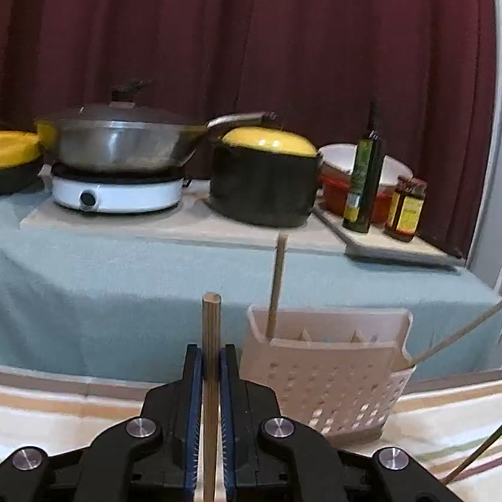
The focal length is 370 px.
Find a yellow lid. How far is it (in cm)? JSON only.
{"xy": [270, 141], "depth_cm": 61.3}
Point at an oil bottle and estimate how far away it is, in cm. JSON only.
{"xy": [366, 180], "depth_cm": 63.9}
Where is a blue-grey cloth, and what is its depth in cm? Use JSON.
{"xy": [69, 281], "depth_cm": 50.2}
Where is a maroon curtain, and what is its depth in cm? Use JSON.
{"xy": [212, 2], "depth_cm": 81.5}
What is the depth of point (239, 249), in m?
0.60
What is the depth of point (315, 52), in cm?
84.5
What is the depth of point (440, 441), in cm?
35.9
